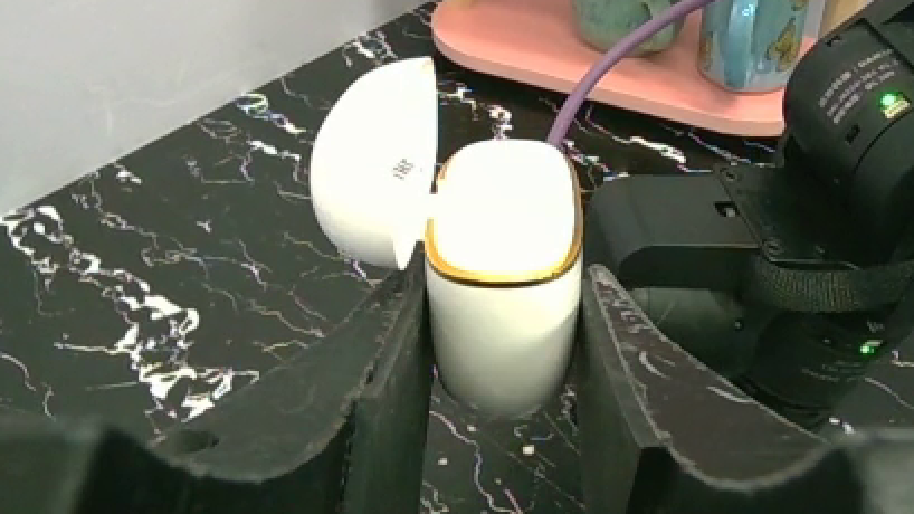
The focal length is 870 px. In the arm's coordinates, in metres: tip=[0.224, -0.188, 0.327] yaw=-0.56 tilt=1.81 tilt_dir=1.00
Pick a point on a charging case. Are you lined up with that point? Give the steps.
Charging case: at (506, 226)
Going straight down, the gripper lands at: (501, 284)
Error right in the image ≈ 0.002 m
Error up in the image ≈ -0.016 m, ignoring height (the point only appears above the landing spot because of the viewpoint)
Image right, in the arm's axes = (cos(yaw), sin(yaw)) = (cos(-0.56), sin(-0.56)) = (0.847, -0.531)
Image up, in the arm's axes = (-sin(yaw), cos(yaw)) = (0.531, 0.847)
Move = error right × image right + error up × image up = 0.002 × (0.847, -0.531) + (-0.016) × (0.531, 0.847) = (-0.007, -0.015) m
New position = tip + move = (0.224, -0.188) + (-0.007, -0.015) = (0.217, -0.203) m
Length of the move = √((-0.007)² + (-0.015)²) = 0.017 m
Lined up (within 0.02 m)? 0.017 < 0.02, so yes
